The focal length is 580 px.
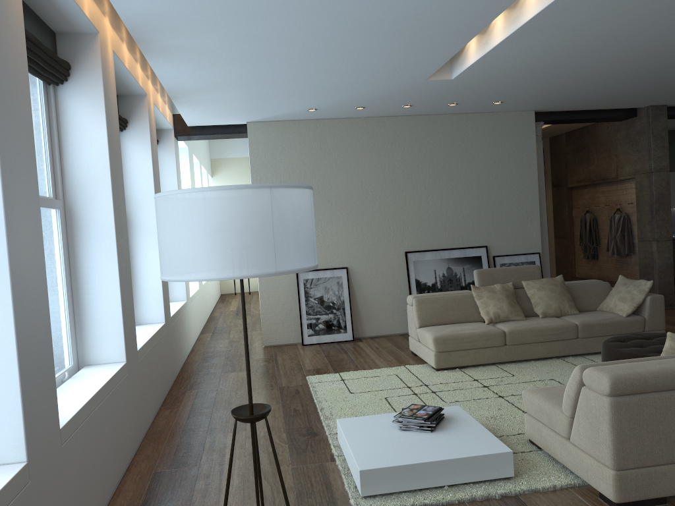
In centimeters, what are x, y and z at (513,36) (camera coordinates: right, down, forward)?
(144, -177, 478)

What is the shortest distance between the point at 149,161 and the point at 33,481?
4.04 m

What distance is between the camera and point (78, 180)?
4.09 metres

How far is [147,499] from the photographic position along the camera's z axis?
11.4 ft

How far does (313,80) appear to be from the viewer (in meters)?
5.76

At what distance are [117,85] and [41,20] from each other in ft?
5.61

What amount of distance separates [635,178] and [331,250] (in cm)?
487

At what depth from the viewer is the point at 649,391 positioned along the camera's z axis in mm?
2971

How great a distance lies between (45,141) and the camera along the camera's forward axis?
392 cm

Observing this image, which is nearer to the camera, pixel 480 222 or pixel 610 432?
pixel 610 432

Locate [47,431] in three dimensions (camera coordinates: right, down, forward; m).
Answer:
(-1.28, 0.79, 2.58)

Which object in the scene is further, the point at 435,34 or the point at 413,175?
the point at 413,175

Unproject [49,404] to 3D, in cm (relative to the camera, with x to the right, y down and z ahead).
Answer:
(-130, 68, 263)

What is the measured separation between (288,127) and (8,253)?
18.8 feet

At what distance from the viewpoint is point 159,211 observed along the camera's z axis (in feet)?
7.96

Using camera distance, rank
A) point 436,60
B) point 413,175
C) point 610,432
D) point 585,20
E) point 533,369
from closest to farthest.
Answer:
point 610,432 < point 585,20 < point 436,60 < point 533,369 < point 413,175

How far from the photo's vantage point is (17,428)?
2343 mm

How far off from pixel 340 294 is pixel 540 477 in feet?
15.4

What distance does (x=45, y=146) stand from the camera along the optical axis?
390 centimetres

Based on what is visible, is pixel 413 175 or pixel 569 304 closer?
pixel 569 304

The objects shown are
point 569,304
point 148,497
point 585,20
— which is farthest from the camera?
point 569,304

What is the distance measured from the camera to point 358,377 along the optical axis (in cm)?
587

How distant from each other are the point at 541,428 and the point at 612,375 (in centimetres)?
86
